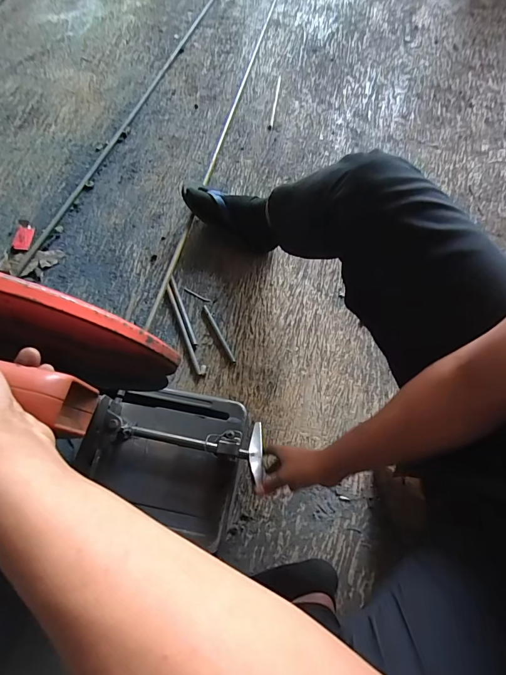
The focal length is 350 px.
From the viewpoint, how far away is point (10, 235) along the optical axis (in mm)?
868

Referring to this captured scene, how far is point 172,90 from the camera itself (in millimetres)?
1097

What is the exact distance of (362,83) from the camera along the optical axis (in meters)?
1.12

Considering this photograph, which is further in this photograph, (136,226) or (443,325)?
(136,226)

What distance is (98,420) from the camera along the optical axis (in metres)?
0.60

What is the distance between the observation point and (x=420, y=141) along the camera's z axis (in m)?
1.04

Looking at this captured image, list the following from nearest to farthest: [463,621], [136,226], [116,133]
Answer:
[463,621] < [136,226] < [116,133]

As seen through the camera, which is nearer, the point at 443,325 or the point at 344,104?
the point at 443,325

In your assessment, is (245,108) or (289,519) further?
(245,108)

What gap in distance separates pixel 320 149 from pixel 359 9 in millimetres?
726

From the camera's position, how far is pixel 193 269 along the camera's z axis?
2.789 ft

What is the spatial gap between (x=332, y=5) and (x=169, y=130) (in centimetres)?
84.1

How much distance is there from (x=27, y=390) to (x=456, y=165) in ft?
3.90

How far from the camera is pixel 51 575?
14.0 cm

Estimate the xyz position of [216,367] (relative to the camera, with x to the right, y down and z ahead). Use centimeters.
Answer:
(-7.8, 6.4, 75.8)

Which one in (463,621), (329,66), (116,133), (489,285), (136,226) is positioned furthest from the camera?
(329,66)

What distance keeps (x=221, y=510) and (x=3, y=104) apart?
4.253 feet

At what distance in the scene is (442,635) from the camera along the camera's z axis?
0.31m

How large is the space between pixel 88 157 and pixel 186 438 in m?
0.84

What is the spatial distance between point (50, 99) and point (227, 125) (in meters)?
0.56

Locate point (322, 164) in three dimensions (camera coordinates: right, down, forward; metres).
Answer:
(0.195, -0.482, 0.990)

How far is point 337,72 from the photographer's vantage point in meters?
1.14

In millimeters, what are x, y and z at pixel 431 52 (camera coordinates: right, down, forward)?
(610, -974, 1213)
